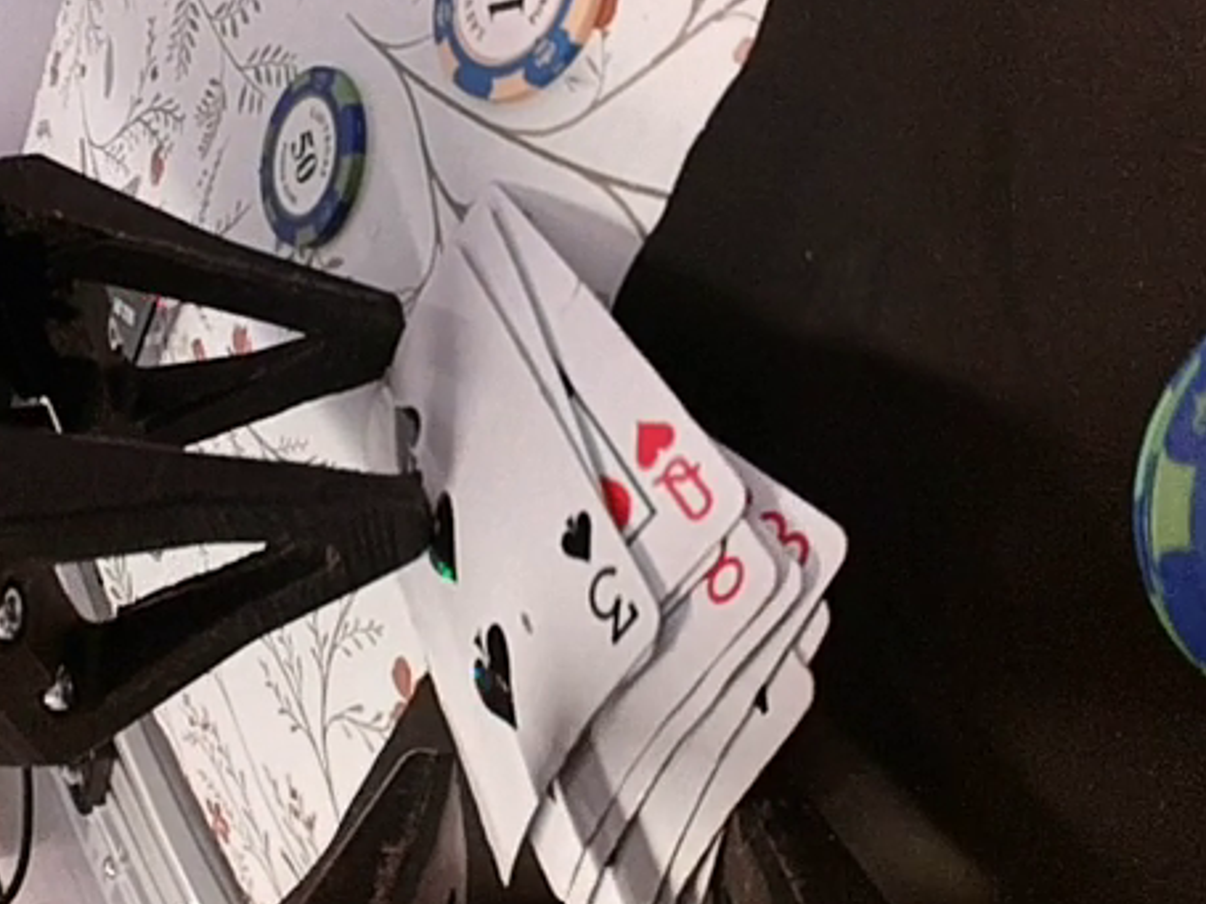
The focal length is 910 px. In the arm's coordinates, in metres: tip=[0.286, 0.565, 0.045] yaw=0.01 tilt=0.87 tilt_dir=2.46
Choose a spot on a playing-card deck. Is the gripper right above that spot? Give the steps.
Playing-card deck: pixel (618, 587)
Spot straight below the gripper: (607, 776)
Error right in the picture: about 0.001 m
Error up in the picture: about 0.023 m
Picture right, in the arm's axes = (cos(yaw), sin(yaw)) = (cos(0.01), sin(0.01)) = (1.000, 0.010)
Picture up, in the arm's axes = (-sin(yaw), cos(yaw)) = (-0.010, 1.000)
Move = error right * picture right + error up * picture up = 0.001 * (1.000, 0.010) + 0.023 * (-0.010, 1.000) = (0.001, 0.023) m
Goal = tip + move = (0.286, 0.565) + (0.001, 0.023) = (0.287, 0.588) m
Length of the move = sqrt(0.001^2 + 0.023^2) = 0.023 m
Lined up (within 0.02 m)? 0.023 >= 0.02, so no
